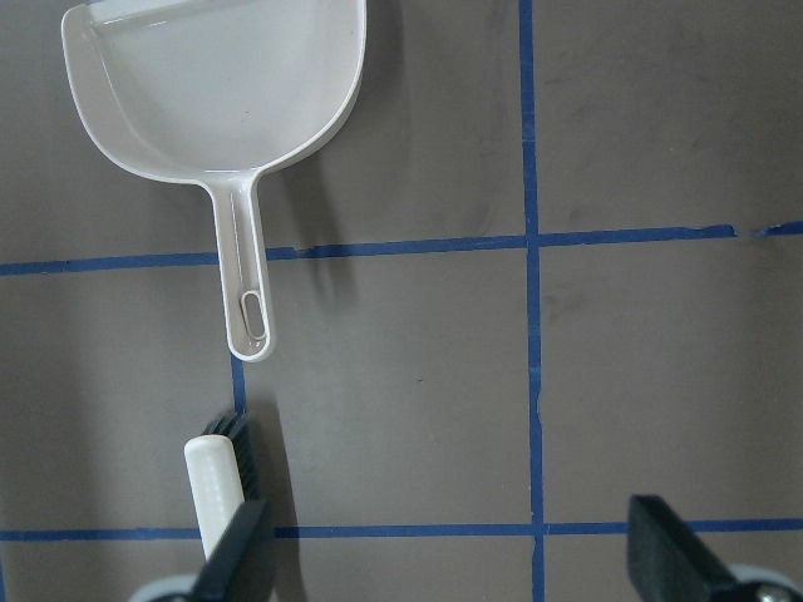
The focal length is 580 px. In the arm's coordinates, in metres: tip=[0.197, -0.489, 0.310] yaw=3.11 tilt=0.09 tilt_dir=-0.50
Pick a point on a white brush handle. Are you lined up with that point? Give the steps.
White brush handle: pixel (210, 458)
Going straight down, the gripper lands at: (450, 351)
Offset right in the picture ≈ -0.181 m
Offset up in the picture ≈ -0.071 m
Picture right, in the arm's axes = (cos(yaw), sin(yaw)) = (cos(3.11), sin(3.11)) = (-1.000, 0.032)
Picture up, in the arm's axes = (-sin(yaw), cos(yaw)) = (-0.032, -1.000)
Move = offset right × picture right + offset up × picture up = -0.181 × (-1.000, 0.032) + (-0.071) × (-0.032, -1.000) = (0.183, 0.065) m
New position = tip + move = (0.197, -0.489) + (0.183, 0.065) = (0.380, -0.424) m
Length of the move = √(0.183² + 0.065²) = 0.194 m
Lined up (within 0.02 m)? 0.194 ≥ 0.02, so no
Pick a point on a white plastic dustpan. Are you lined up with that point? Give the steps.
White plastic dustpan: pixel (210, 94)
Going straight down, the gripper lands at: (450, 351)
Offset right in the picture ≈ -0.187 m
Offset up in the picture ≈ 0.209 m
Picture right, in the arm's axes = (cos(yaw), sin(yaw)) = (cos(3.11), sin(3.11)) = (-1.000, 0.032)
Picture up, in the arm's axes = (-sin(yaw), cos(yaw)) = (-0.032, -1.000)
Move = offset right × picture right + offset up × picture up = -0.187 × (-1.000, 0.032) + 0.209 × (-0.032, -1.000) = (0.180, -0.215) m
New position = tip + move = (0.197, -0.489) + (0.180, -0.215) = (0.377, -0.704) m
Length of the move = √(0.180² + (-0.215)²) = 0.280 m
Lined up (within 0.02 m)? 0.280 ≥ 0.02, so no
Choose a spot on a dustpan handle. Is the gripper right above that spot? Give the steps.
Dustpan handle: pixel (239, 225)
Going straight down, the gripper lands at: (450, 351)
Offset right in the picture ≈ -0.142 m
Offset up in the picture ≈ 0.101 m
Picture right, in the arm's axes = (cos(yaw), sin(yaw)) = (cos(3.11), sin(3.11)) = (-1.000, 0.032)
Picture up, in the arm's axes = (-sin(yaw), cos(yaw)) = (-0.032, -1.000)
Move = offset right × picture right + offset up × picture up = -0.142 × (-1.000, 0.032) + 0.101 × (-0.032, -1.000) = (0.139, -0.106) m
New position = tip + move = (0.197, -0.489) + (0.139, -0.106) = (0.336, -0.595) m
Length of the move = √(0.139² + (-0.106)²) = 0.175 m
Lined up (within 0.02 m)? 0.175 ≥ 0.02, so no
